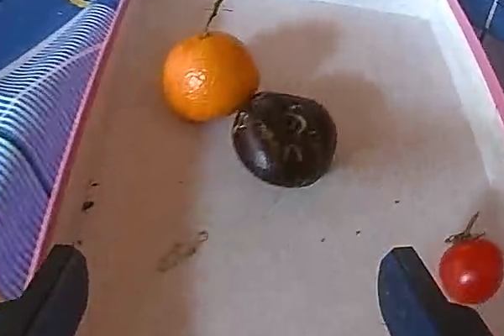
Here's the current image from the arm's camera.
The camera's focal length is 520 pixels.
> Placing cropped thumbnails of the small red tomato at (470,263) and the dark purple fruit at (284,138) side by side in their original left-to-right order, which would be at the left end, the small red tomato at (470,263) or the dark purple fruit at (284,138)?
the dark purple fruit
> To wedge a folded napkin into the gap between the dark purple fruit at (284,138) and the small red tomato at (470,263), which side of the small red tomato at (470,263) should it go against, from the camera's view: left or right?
left
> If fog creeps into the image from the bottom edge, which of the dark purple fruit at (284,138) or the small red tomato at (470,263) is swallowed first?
the small red tomato
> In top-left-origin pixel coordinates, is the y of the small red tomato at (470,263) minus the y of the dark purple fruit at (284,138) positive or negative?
positive
